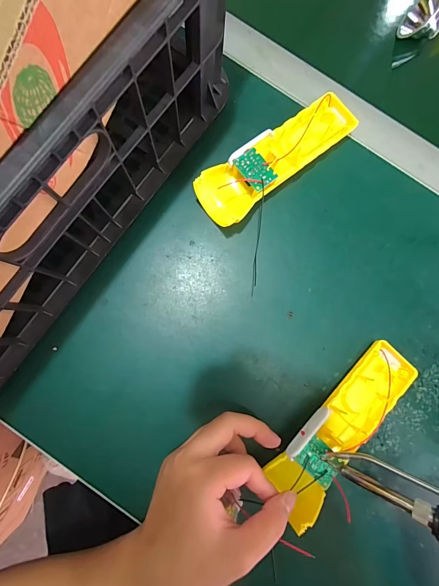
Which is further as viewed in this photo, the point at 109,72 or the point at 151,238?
the point at 151,238

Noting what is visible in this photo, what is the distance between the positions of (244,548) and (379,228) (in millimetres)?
284

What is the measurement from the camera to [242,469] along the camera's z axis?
0.685 feet

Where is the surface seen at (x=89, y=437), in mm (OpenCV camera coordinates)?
(-114, 127, 259)

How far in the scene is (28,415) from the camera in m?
0.255

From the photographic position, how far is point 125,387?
10.38 inches

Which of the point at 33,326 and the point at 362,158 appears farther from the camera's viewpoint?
the point at 362,158

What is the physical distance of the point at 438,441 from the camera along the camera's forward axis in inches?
10.38

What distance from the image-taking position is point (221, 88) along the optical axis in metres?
0.285

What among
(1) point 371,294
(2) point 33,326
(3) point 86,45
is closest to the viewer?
(3) point 86,45

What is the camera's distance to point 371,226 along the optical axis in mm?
288

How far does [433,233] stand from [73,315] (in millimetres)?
347

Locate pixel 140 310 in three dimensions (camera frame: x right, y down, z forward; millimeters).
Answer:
(-73, 16, 271)

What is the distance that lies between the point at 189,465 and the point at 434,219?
31.1 cm

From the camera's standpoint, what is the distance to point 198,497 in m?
0.192

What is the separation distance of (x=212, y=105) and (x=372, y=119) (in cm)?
16.2

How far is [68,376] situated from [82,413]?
0.116 ft

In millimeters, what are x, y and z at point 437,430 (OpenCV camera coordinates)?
(195, 123, 265)

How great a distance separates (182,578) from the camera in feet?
0.598

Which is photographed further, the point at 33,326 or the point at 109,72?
the point at 33,326

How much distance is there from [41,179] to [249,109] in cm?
22.1

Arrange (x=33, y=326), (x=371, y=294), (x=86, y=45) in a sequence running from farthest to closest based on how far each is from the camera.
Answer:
1. (x=371, y=294)
2. (x=33, y=326)
3. (x=86, y=45)

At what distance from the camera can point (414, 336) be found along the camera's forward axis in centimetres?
27.6
